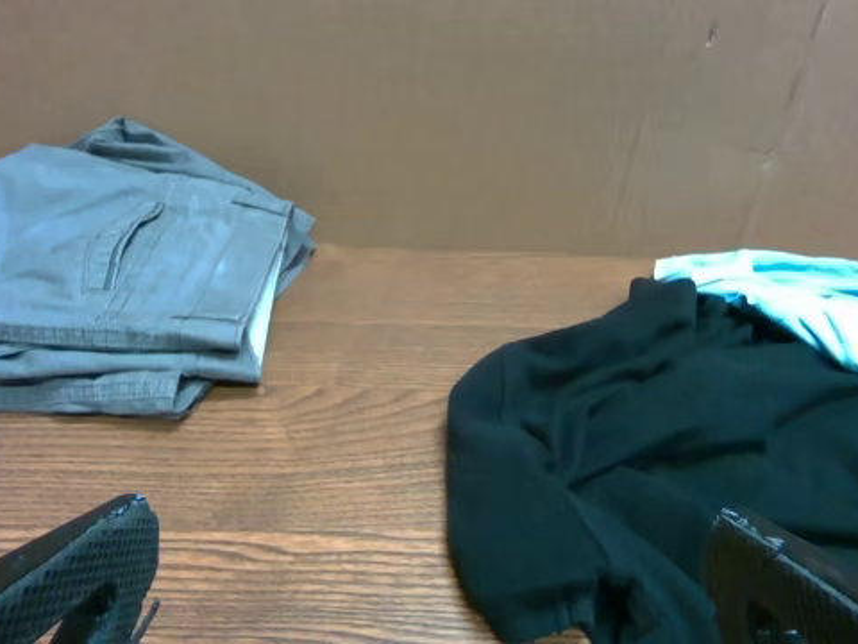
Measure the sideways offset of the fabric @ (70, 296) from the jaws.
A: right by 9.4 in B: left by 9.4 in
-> B
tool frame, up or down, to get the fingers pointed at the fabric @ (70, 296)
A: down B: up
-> A
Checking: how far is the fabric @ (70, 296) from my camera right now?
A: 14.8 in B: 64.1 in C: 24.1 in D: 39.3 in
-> A
